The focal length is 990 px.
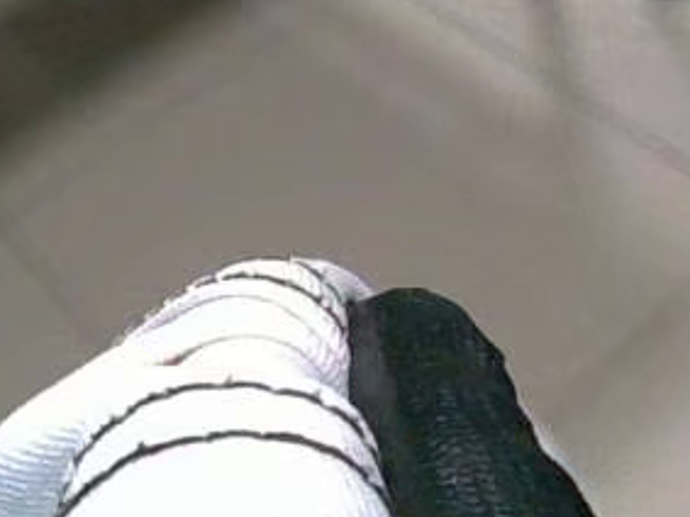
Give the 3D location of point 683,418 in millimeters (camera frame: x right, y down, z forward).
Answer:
(273, 130, 843)

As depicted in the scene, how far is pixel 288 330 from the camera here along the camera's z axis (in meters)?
0.078

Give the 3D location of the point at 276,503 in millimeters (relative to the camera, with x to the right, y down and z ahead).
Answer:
(-4, 14, 58)

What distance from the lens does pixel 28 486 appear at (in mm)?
77

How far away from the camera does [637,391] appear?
0.854 m

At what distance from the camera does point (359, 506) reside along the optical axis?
0.061 meters

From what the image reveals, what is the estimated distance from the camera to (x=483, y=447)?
6.8cm

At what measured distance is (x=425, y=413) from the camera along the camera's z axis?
0.231 ft

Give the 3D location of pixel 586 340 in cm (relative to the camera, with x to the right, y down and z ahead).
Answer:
(20.5, 6.9, 87.9)

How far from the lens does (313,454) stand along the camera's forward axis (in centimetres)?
6.2

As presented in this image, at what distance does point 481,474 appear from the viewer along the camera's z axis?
0.217 ft

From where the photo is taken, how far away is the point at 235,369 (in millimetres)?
69
